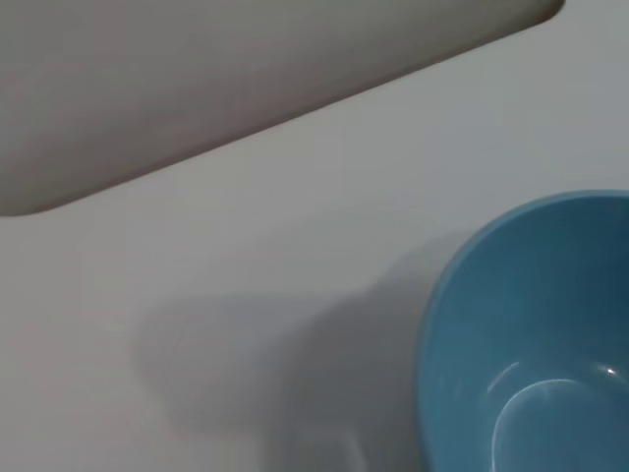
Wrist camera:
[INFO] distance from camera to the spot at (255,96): 32.7 cm
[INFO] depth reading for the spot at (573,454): 22.3 cm
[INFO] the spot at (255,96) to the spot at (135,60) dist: 7.5 cm
